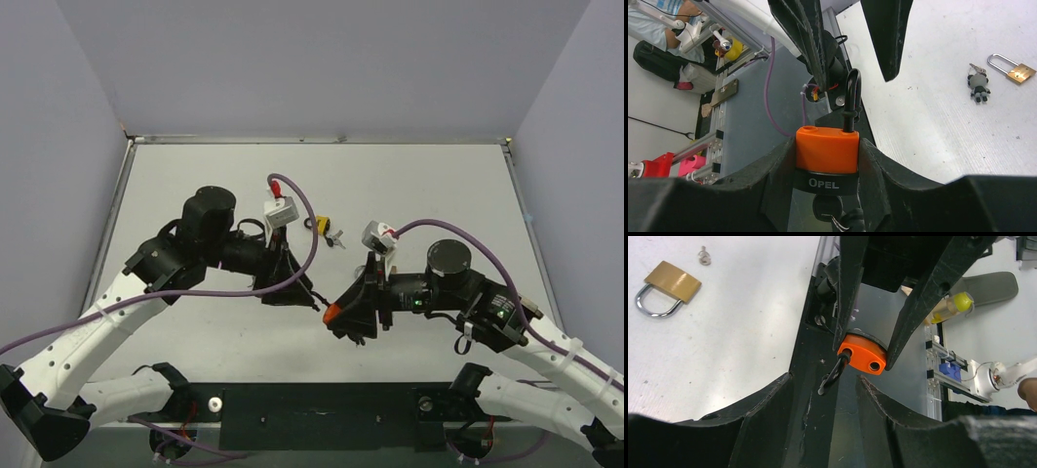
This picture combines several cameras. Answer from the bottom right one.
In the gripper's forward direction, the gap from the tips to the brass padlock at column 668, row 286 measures 23 cm.
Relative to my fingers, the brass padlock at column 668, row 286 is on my left.
